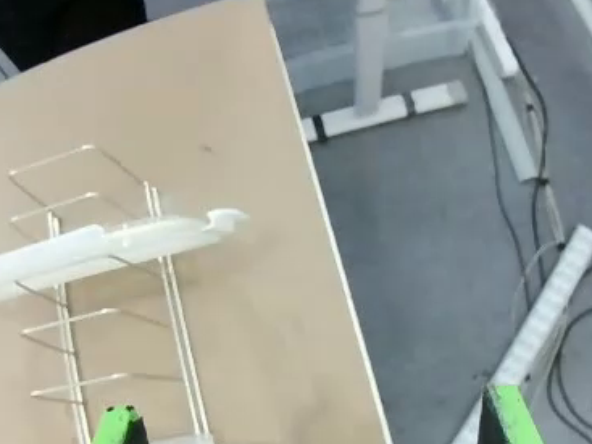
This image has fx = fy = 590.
> Can you tell me whether the point at 123,49 or the point at 520,305 is closer to the camera?
the point at 123,49
> Quick one: the point at 537,373 nearer the lens than the point at 86,414?
nope
> Between the point at 423,322 and the point at 187,121, what's closest to the camera?
the point at 187,121
> Please tell me the depth of the point at 370,157 as seen from the camera. Roughly is fine.
1.5 m
> how far between the point at 370,157 and the point at 123,49
Roughly is fine.
1.0 m
> How far is the point at 187,121 to the point at 537,373? Roughly is fine.
1.1 m
